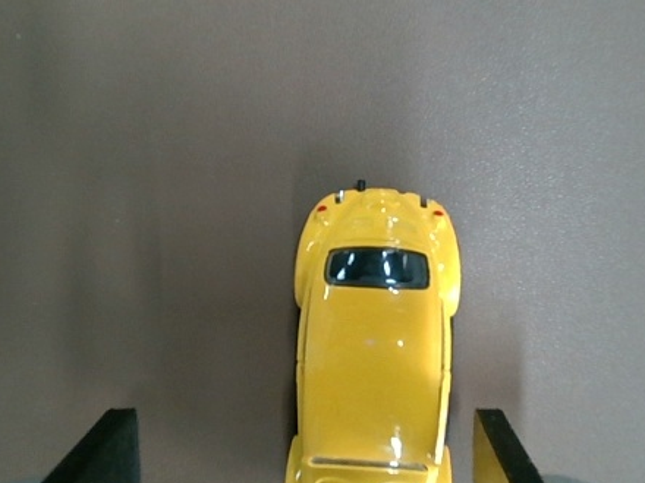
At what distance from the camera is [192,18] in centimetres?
17.2

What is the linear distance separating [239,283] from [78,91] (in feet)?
0.257

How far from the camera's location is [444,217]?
0.155 meters

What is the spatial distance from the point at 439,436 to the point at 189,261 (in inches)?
3.49

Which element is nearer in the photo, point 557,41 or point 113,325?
point 557,41

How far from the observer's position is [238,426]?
0.590 feet

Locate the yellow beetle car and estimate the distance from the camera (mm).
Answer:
(373, 413), 140 mm

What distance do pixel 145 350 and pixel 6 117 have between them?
86 millimetres

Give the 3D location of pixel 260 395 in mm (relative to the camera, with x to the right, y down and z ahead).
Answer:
(-19, 47, 178)

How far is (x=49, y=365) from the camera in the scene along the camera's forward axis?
0.184 m

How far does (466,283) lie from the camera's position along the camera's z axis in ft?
0.557

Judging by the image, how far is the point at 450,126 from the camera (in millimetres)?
166

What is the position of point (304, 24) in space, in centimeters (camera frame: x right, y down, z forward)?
(-0.6, -6.6, 16.8)

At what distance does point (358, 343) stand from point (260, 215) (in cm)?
5.5

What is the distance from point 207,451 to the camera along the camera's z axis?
0.181 metres

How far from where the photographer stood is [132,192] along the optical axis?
0.178 meters
